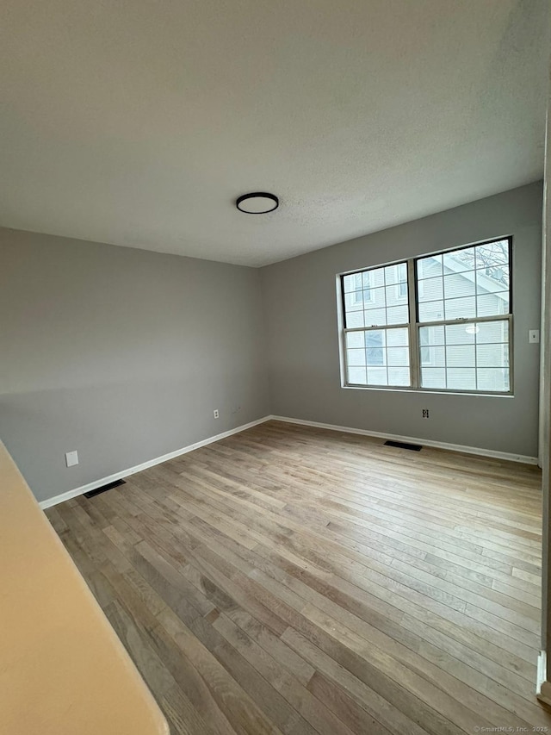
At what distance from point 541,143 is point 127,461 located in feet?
14.6

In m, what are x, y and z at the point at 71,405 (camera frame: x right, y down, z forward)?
(-2.01, 0.37, 2.87)

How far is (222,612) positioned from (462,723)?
1060 millimetres

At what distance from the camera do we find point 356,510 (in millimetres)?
2299

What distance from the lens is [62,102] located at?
1.36 meters

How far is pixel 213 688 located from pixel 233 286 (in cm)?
412

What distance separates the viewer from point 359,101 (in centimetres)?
149

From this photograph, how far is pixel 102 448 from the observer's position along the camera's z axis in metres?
3.07

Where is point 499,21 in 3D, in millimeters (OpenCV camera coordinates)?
(888, -1370, 1157)

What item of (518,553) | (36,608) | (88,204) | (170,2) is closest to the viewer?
(36,608)

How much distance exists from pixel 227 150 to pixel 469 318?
277 cm

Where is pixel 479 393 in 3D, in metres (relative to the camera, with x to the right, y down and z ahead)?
(2.12, 0.27, 3.05)

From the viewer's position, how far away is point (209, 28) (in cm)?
111

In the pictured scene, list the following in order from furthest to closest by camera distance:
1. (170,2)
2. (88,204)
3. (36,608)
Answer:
(88,204)
(170,2)
(36,608)

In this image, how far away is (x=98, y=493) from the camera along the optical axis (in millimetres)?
2865

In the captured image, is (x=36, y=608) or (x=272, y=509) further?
(x=272, y=509)

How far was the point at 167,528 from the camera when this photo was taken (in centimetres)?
223

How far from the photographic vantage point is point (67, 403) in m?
2.85

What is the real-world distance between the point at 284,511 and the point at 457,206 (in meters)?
3.32

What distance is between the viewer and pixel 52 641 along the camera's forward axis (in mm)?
511

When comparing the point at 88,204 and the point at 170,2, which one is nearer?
the point at 170,2

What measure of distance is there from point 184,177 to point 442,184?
2071 mm
